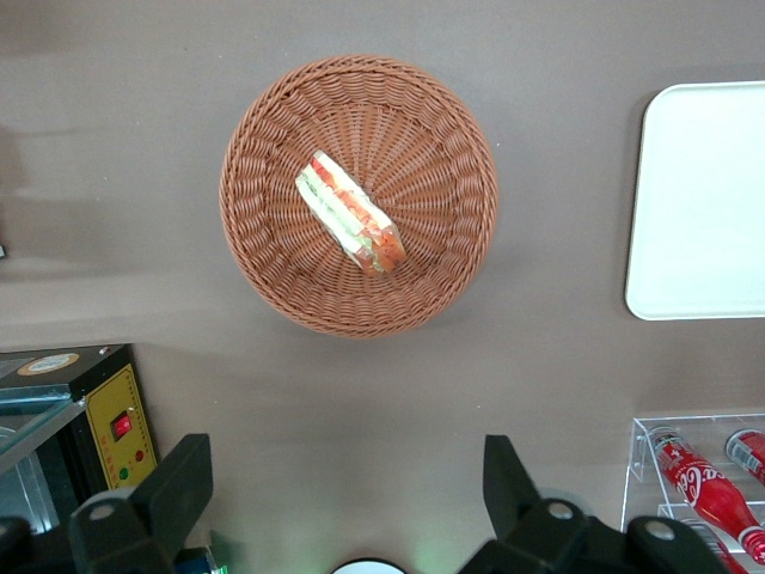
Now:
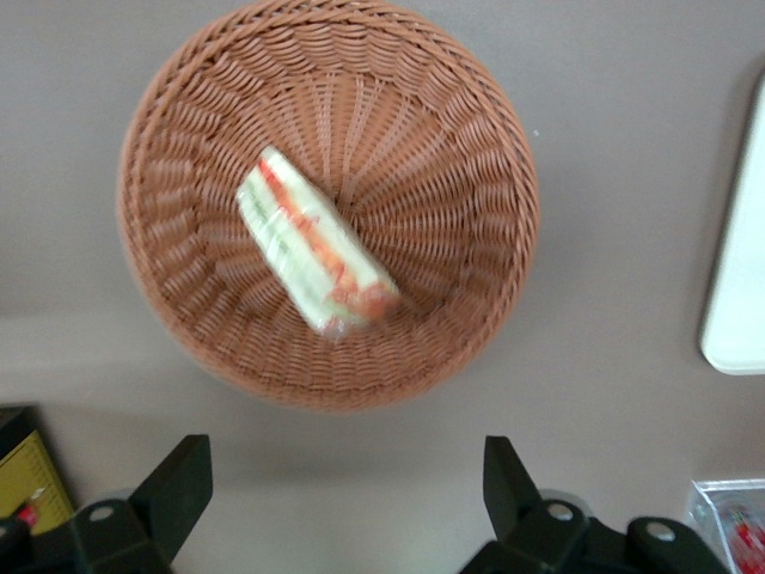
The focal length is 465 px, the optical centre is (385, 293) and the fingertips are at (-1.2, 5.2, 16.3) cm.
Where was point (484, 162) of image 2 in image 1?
[462, 161]
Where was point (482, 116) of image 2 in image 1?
[459, 130]
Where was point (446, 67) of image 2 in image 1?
[435, 99]
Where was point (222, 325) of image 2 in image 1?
[278, 277]
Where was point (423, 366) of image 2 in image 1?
[420, 306]
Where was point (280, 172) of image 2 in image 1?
[327, 165]
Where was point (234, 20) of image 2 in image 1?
[304, 70]
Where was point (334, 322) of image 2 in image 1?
[362, 251]
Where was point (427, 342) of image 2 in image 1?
[423, 290]
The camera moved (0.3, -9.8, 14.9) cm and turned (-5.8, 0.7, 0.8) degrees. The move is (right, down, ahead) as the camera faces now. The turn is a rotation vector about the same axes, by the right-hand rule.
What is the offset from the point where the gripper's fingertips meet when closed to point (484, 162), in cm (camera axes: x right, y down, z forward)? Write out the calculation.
Same point in image 1: (462, 161)
Lens distortion: small
Corrected for the turn = (462, 161) rotated by (5.8, -0.7, -0.8) degrees = (457, 108)
Disparity in y = 108 − 162 = -54 px
Pixels from centre = 108 − 293 = -185 px
Depth = (focal length × move down − pixels from centre × move ahead) / disparity = (465 × (-9.8) − (-185) × 14.9) / (-54) = (-4557 − (-2756.5)) / (-54) = -1800.5 / (-54) = 33.3 cm
Right of the camera = (x − centre x) × depth / focal length = (484 − 385) × 33.3 / 465 = 7.1 cm
Down from the camera = (y − centre y) × depth / focal length = (162 − 293) × 33.3 / 465 = -9.4 cm
Offset = (right, down, depth) − fingertips = (7.1, -9.4, 33.3) − (-1.2, 5.2, 16.3) = (8.3, -14.6, 17.0) cm
Between the fingers? no
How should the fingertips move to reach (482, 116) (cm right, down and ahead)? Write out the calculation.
Same point in image 1: (459, 130)
Lens distortion: small
Corrected for the turn = (459, 130) rotated by (5.8, -0.7, -0.8) degrees = (453, 74)
Disparity in y = 74 − 116 = -42 px
Pixels from centre = 74 − 293 = -219 px
Depth = (focal length × move down − pixels from centre × move ahead) / disparity = (465 × (-9.8) − (-219) × 14.9) / (-42) = (-4557 − (-3263.1)) / (-42) = -1293.9 / (-42) = 30.8 cm
Right of the camera = (x − centre x) × depth / focal length = (482 − 385) × 30.8 / 465 = 6.4 cm
Down from the camera = (y − centre y) × depth / focal length = (116 − 293) × 30.8 / 465 = -11.7 cm
Offset = (right, down, depth) − fingertips = (6.4, -11.7, 30.8) − (-1.2, 5.2, 16.3) = (7.6, -16.9, 14.5) cm
Between the fingers? no
